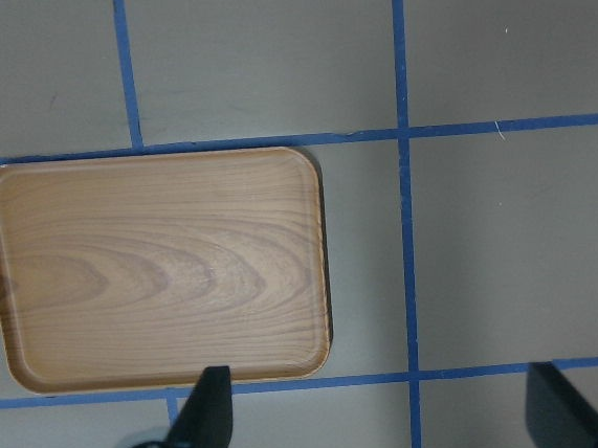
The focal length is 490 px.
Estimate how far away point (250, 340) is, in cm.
47.4
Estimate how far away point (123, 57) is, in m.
0.431
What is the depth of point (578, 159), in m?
0.454
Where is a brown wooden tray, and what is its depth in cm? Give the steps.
Pixel: (158, 263)
Endpoints: (155, 156), (169, 384)
Apparent span = sqrt((169 - 155)**2 + (384 - 156)**2) = 228 px
Actual span ~ 22.5 cm
Depth = focal length * actual span / apparent span = 490 * 22.5 / 228 = 48.4 cm
